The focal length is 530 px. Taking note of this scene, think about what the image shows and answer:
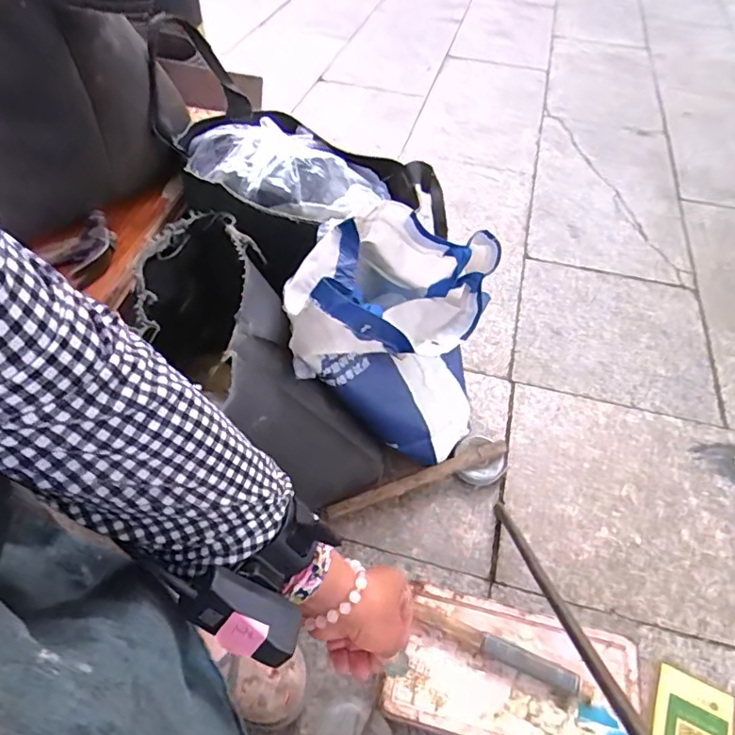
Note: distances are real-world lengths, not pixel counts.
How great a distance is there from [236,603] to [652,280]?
812 mm

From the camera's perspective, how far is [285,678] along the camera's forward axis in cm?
47.4

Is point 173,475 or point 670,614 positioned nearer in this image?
point 173,475

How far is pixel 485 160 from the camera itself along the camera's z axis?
3.624 feet

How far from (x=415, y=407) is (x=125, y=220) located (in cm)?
42.9

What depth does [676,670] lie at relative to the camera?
51.1cm

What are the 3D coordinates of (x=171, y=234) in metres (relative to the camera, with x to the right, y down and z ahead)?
(-0.211, -0.143, 0.565)

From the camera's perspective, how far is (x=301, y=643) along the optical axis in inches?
20.06

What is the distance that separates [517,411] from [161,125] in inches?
22.21

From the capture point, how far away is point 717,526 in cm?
59.9

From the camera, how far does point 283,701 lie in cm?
46.5

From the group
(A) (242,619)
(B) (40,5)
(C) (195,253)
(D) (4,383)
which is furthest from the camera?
(C) (195,253)

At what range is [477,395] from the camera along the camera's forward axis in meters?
0.718

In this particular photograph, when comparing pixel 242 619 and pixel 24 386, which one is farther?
pixel 242 619

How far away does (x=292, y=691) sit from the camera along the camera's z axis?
1.544 feet

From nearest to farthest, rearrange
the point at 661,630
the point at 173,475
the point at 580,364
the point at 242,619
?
the point at 173,475 → the point at 242,619 → the point at 661,630 → the point at 580,364

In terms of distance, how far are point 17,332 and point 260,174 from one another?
465mm

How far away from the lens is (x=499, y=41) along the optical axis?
165.4 centimetres

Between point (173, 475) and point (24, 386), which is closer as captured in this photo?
point (24, 386)

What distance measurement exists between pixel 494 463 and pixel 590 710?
251 millimetres

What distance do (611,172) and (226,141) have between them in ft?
2.560

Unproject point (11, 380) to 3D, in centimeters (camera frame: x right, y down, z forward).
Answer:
(-13.3, 0.5, 19.7)

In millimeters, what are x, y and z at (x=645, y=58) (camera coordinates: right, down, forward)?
(697, -772, 1318)
